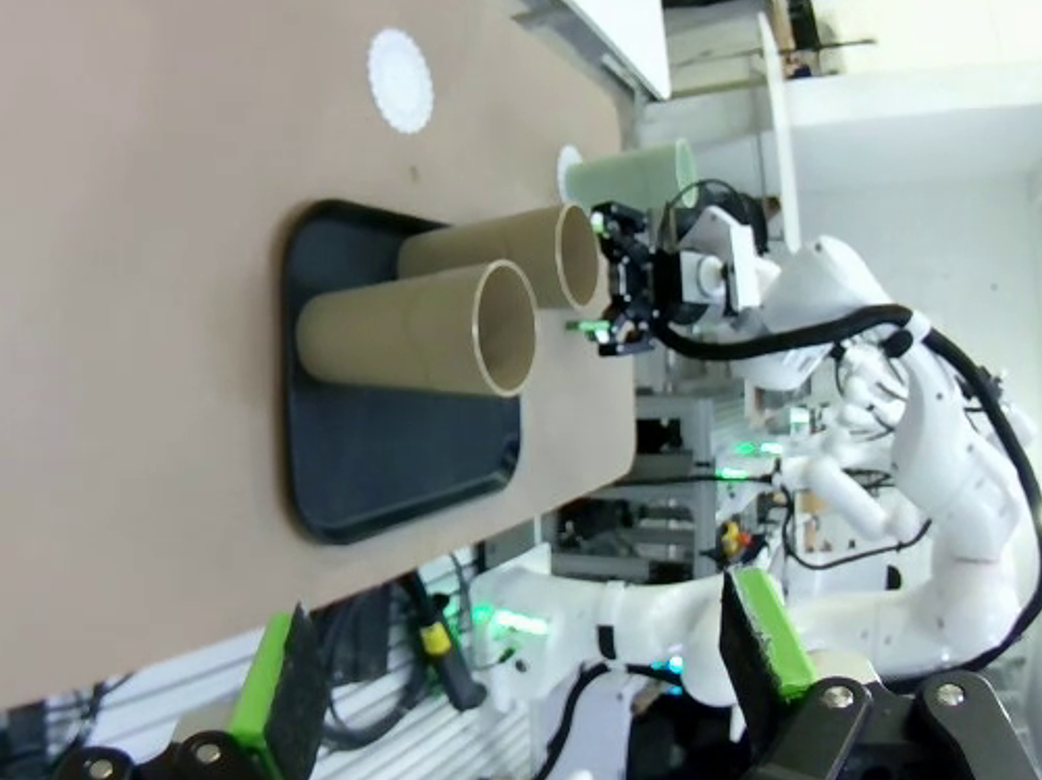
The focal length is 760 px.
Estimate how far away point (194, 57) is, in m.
0.449
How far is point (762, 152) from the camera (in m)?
3.884
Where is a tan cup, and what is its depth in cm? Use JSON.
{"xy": [456, 329], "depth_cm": 45.3}
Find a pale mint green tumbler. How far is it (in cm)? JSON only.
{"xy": [641, 177], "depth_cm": 90.6}
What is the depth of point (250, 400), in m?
0.493
